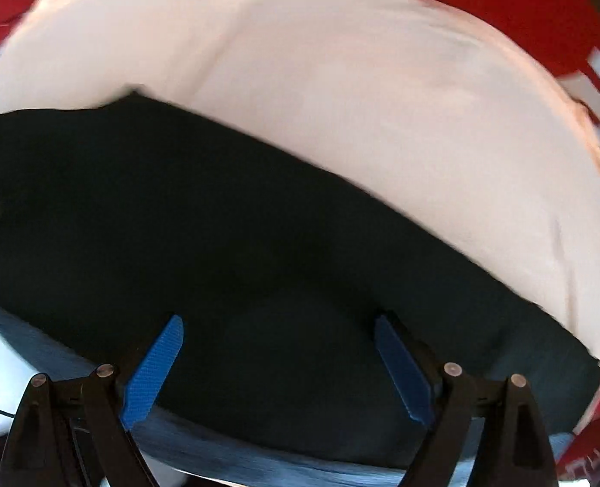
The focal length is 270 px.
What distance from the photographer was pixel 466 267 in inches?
5.36

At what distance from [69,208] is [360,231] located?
0.543ft

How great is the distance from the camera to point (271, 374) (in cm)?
12.2

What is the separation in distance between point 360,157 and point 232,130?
6.9 cm

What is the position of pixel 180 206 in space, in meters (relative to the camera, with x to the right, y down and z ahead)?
(-0.058, -0.018, 0.120)

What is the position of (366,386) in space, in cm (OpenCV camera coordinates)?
(3.8, 7.8, 12.8)

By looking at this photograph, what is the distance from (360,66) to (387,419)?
216 mm

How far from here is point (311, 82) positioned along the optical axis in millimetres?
133

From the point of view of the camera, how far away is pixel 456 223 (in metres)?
0.14

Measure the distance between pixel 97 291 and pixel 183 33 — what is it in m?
0.18

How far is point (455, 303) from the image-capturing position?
134 millimetres

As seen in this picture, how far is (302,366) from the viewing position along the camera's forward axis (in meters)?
0.12

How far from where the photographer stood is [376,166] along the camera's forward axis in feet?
0.44

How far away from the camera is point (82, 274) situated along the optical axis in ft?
0.36

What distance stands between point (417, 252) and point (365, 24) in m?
0.16

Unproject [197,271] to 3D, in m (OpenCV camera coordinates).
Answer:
(-0.049, 0.014, 0.120)

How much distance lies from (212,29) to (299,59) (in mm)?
69

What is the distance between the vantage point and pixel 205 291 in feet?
0.40
